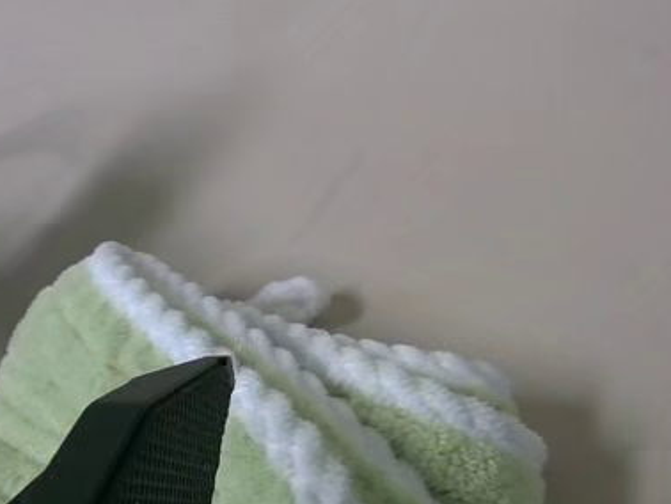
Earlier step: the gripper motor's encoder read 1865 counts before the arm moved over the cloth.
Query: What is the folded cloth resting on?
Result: A plain, pale surface
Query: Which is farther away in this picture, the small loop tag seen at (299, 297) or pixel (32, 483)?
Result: the small loop tag seen at (299, 297)
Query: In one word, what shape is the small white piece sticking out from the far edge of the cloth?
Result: Loop
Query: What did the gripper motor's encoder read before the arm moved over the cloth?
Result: The encoder read 1865 counts.
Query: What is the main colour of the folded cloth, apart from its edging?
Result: Light green
